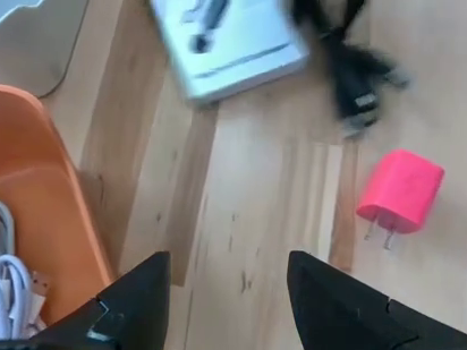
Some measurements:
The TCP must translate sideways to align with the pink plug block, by 10.5 cm to the right.
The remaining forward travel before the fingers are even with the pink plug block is 10.8 cm.
